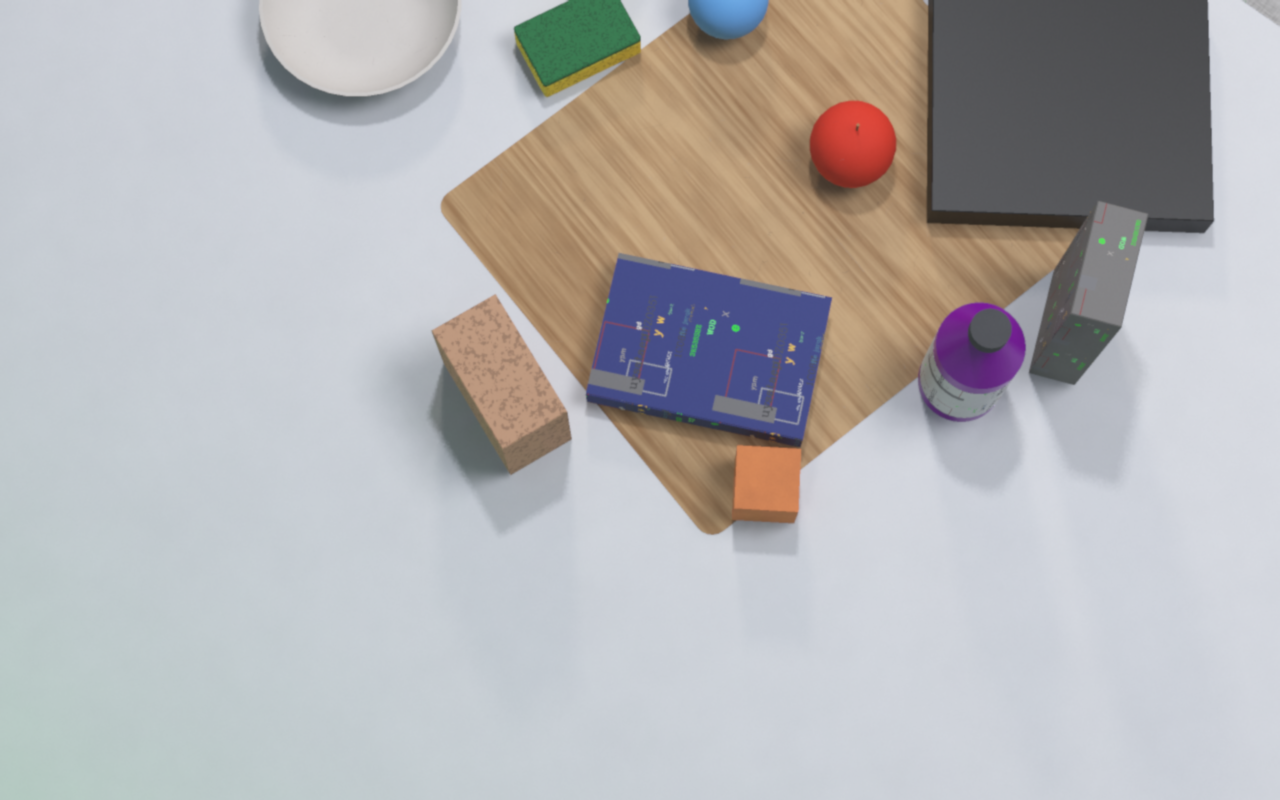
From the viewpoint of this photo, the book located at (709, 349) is 1.63 m away.
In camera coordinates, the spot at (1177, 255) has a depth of 1.67 m.
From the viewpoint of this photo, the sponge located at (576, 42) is 1.68 m away.
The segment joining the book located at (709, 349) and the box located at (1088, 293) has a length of 0.31 m.
